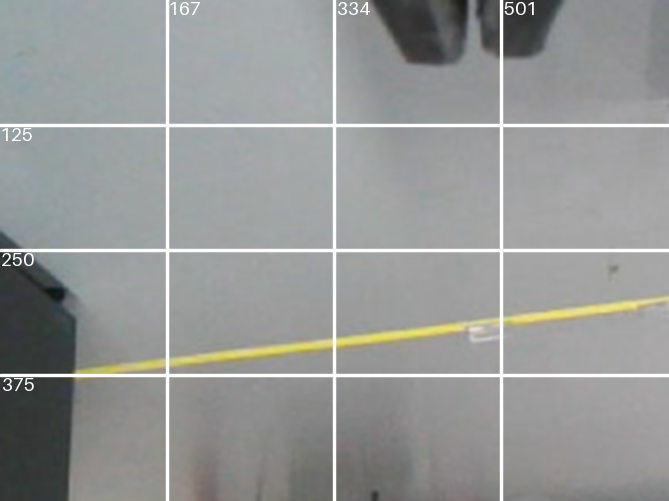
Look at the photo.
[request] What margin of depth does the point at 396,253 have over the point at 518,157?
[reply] about 0.36 m
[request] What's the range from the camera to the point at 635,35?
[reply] about 1.67 m
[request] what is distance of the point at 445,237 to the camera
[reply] about 2.30 m
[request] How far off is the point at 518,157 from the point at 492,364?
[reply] about 1.15 m
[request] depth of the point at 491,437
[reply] about 3.71 m
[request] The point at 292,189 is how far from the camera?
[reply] about 2.08 m
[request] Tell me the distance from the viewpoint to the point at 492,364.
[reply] about 3.04 m
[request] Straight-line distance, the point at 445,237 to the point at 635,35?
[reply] about 0.73 m
